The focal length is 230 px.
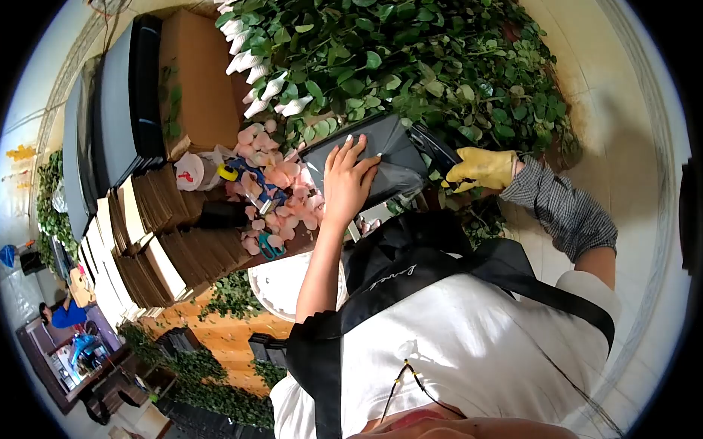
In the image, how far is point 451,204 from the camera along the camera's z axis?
539 millimetres

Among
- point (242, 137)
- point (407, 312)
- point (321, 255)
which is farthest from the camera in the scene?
point (242, 137)

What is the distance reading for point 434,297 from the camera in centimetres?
22.2

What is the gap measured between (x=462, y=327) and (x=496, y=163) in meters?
0.252

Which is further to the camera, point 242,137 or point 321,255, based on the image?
point 242,137

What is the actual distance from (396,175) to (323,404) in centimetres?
39.6

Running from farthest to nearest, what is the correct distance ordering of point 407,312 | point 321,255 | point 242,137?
point 242,137, point 321,255, point 407,312

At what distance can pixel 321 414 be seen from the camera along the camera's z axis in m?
0.178

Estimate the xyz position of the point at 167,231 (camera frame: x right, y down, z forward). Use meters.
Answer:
(-0.435, 0.030, 0.420)

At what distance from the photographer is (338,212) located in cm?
40.9

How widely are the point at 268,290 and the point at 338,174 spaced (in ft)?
3.405

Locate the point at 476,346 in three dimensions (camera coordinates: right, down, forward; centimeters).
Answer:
(11.2, 11.4, 16.1)

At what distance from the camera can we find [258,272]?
4.025 ft

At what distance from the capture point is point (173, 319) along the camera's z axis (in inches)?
69.56

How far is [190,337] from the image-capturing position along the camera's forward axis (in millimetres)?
1671

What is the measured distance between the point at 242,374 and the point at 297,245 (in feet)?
7.357

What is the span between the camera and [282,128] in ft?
1.943

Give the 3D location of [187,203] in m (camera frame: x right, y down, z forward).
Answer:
(-0.418, -0.041, 0.481)

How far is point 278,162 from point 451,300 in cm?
54.4

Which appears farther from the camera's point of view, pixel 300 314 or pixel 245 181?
pixel 245 181

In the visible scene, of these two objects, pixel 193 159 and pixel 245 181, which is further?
pixel 245 181

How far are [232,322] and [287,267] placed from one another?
116.6 centimetres

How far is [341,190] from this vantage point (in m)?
0.403
